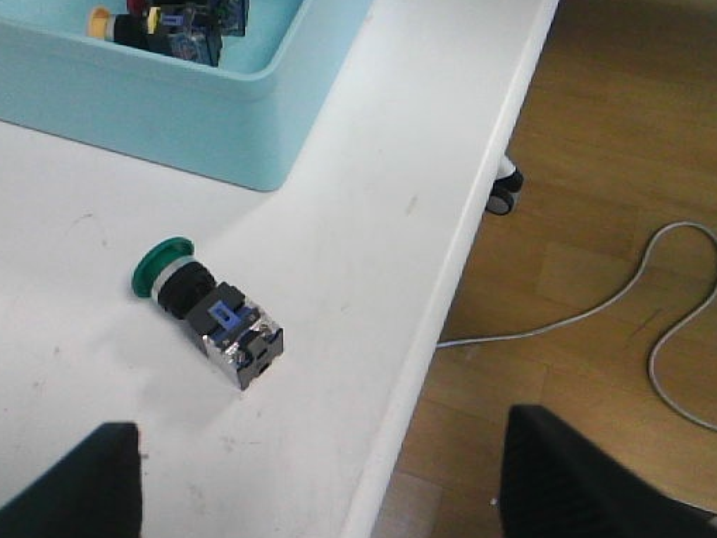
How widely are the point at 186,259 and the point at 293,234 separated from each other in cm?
6.6

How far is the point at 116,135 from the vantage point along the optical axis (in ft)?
1.301

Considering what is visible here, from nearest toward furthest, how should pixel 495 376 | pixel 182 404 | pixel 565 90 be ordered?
pixel 182 404, pixel 495 376, pixel 565 90

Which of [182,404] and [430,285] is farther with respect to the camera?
[430,285]

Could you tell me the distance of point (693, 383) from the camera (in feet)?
3.870

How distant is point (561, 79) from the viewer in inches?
59.24

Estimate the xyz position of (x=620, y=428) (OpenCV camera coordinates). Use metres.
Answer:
(0.423, 0.258, 1.141)

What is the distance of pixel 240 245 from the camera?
384mm

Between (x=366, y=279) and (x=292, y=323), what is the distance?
47 mm

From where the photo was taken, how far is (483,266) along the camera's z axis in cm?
128.8

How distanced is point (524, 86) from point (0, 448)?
356 millimetres

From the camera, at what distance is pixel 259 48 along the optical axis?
0.449 m

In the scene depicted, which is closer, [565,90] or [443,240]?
[443,240]

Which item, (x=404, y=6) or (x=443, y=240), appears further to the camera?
(x=404, y=6)

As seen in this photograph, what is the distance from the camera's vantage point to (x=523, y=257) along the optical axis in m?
1.295

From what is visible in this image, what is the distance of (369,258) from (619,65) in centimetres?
134.7

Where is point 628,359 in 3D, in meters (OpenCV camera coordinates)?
(0.459, 0.154, 1.196)

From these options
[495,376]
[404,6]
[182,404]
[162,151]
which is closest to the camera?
[182,404]

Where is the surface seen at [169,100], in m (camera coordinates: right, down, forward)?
(-0.096, -0.086, 0.349)

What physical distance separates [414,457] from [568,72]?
35.54 inches

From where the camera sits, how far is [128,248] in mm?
384

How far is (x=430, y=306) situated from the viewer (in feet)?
1.194

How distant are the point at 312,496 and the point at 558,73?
1382mm
